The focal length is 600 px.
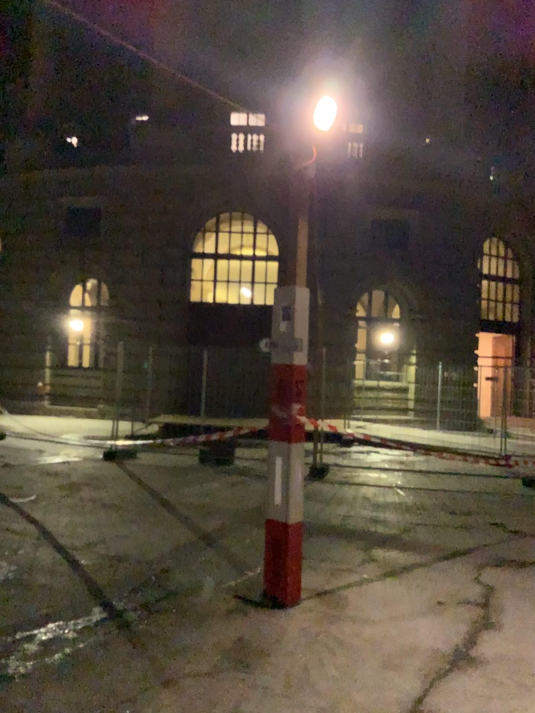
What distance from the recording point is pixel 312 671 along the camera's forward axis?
113 inches

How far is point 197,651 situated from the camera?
3010 millimetres

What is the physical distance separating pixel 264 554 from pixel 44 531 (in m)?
2.08

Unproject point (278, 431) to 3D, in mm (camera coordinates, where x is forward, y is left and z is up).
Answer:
(3816, -78, -530)

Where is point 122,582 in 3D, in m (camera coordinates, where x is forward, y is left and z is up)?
(3.91, 0.94, -1.53)

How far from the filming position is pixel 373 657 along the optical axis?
305 centimetres

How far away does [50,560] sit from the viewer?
13.9 ft

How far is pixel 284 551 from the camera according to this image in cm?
376

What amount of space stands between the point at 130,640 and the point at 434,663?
1556 millimetres

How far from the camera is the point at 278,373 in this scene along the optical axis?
3793mm

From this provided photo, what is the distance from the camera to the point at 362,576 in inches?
173

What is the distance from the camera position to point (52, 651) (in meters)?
2.91

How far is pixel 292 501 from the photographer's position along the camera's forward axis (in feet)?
12.6

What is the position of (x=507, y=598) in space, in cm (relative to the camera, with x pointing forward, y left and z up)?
(405, -163, -170)
